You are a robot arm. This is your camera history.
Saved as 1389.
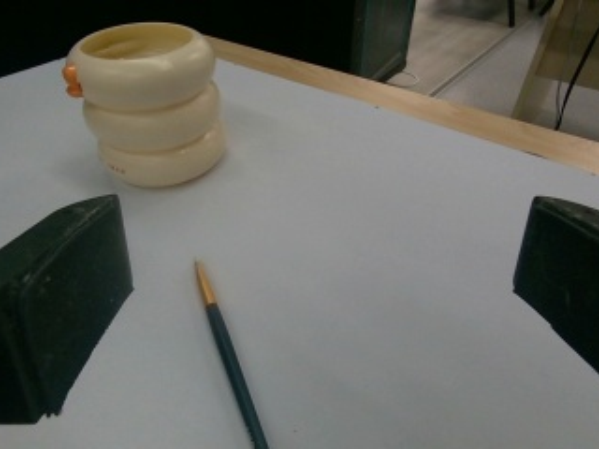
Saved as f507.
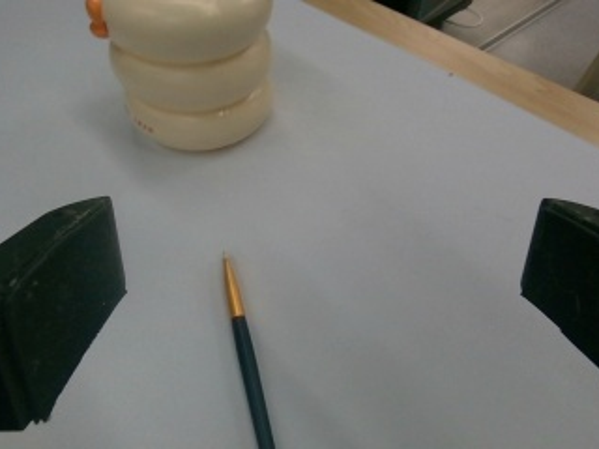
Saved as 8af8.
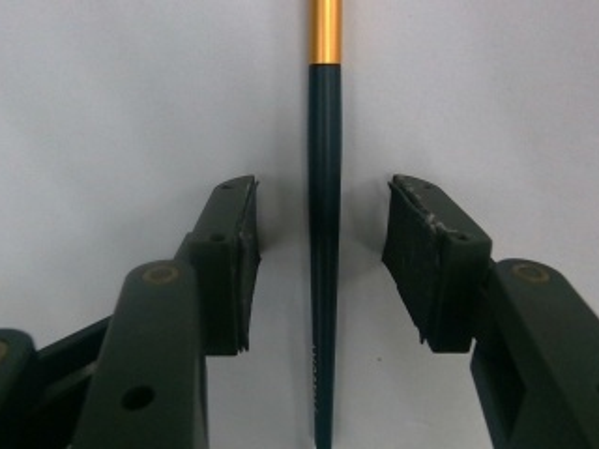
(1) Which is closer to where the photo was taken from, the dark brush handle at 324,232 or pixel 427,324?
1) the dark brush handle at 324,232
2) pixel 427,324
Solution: 2) pixel 427,324
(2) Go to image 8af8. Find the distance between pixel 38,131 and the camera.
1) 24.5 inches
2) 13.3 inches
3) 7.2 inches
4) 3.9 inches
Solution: 4) 3.9 inches
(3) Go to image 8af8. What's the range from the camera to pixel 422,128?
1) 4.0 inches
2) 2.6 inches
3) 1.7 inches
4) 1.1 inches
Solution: 1) 4.0 inches
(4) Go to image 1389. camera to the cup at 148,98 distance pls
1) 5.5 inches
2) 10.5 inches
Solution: 2) 10.5 inches
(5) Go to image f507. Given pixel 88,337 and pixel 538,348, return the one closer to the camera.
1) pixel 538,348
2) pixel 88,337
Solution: 2) pixel 88,337
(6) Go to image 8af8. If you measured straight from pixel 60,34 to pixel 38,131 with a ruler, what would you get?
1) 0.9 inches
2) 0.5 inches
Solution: 1) 0.9 inches
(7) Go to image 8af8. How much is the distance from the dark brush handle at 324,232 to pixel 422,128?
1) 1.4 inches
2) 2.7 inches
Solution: 1) 1.4 inches
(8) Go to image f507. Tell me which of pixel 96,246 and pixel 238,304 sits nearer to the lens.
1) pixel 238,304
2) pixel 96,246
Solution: 2) pixel 96,246
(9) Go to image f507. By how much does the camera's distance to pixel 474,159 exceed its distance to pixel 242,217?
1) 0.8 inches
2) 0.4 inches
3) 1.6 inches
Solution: 3) 1.6 inches
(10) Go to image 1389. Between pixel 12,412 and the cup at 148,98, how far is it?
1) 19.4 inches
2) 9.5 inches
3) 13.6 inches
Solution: 2) 9.5 inches
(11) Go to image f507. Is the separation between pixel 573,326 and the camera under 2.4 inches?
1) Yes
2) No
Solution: 2) No
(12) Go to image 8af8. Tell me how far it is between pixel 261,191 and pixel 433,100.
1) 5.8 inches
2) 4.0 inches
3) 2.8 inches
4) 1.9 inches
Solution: 4) 1.9 inches
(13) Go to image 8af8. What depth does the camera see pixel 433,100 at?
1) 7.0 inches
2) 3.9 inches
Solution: 2) 3.9 inches
